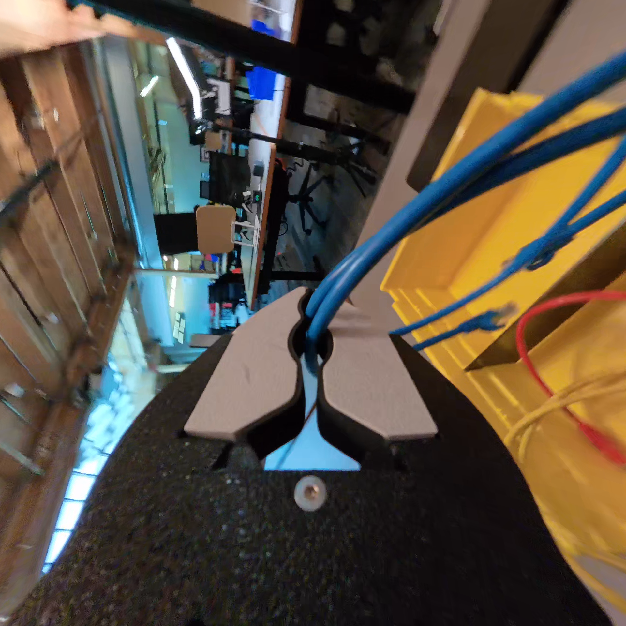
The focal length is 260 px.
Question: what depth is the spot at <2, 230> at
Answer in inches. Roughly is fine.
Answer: Roughly 132 in.

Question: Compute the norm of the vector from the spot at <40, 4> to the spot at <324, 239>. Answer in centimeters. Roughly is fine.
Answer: roughly 468 cm

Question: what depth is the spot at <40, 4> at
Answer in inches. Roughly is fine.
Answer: Approximately 127 in.

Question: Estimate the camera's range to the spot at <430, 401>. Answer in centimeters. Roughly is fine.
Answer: The spot at <430, 401> sits about 7 cm away.

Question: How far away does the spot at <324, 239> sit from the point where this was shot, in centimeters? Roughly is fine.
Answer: The camera is 249 cm from the spot at <324, 239>.

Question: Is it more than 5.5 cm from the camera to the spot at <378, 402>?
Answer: yep

